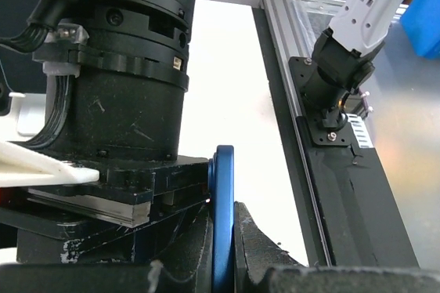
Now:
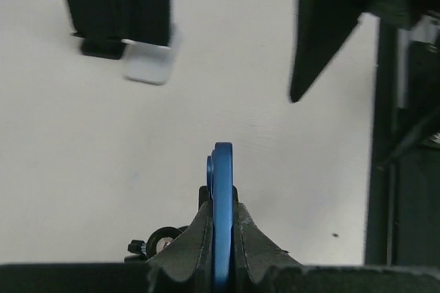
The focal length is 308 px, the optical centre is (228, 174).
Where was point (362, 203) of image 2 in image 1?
[292, 207]
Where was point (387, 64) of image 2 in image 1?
[277, 79]
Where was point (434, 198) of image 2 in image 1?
[344, 187]
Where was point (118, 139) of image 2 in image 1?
hidden
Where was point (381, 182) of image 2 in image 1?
[301, 185]
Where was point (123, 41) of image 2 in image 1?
[10, 94]
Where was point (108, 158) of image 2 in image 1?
hidden
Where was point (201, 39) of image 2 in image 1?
hidden
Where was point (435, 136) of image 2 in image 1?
[330, 135]
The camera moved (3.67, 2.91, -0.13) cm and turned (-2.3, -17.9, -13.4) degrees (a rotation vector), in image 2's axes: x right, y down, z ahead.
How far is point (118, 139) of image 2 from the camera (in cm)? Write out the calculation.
Same point in image 1: hidden, so can't triangulate
Estimated depth: about 42.2 cm
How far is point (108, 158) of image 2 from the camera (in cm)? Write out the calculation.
Same point in image 1: hidden, so can't triangulate
Estimated depth: about 41.0 cm
